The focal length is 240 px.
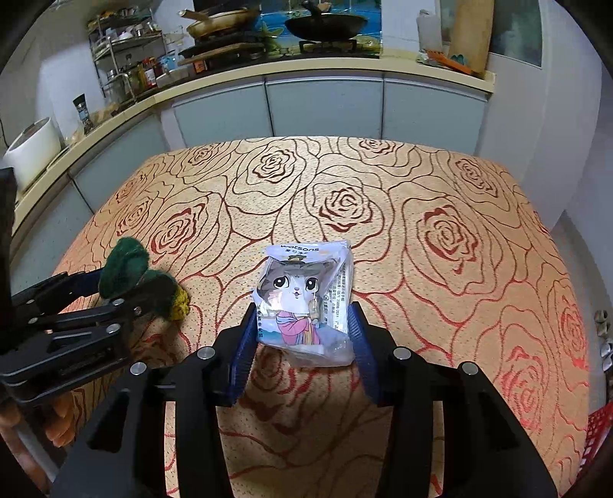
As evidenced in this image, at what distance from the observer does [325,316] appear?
0.355 ft

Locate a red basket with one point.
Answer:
(597, 428)

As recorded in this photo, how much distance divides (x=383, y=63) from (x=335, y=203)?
24.25 inches

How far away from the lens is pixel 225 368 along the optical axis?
0.071 m

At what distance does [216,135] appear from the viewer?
0.737 metres

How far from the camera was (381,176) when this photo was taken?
240 millimetres

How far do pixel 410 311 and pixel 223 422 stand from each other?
0.441 feet

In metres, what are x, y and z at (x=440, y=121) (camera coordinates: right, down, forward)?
(0.449, -0.429, 0.596)

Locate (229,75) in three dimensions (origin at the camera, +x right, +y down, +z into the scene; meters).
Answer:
(-0.237, -0.559, 0.566)

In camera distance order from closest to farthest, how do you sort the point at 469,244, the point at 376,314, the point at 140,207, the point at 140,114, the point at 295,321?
1. the point at 295,321
2. the point at 376,314
3. the point at 469,244
4. the point at 140,207
5. the point at 140,114

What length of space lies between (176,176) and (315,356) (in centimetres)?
32.0

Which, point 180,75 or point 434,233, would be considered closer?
point 434,233

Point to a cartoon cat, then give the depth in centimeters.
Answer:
[304, 302], 10.6 centimeters

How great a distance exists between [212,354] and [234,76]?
793 millimetres

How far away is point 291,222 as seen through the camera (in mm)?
203

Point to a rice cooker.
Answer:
[32, 147]

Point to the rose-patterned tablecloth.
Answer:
(440, 238)

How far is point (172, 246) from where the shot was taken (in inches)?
7.90

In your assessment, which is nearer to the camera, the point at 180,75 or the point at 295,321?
the point at 295,321

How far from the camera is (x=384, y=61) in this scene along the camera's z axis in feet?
1.618

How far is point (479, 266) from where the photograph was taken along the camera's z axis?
153 mm
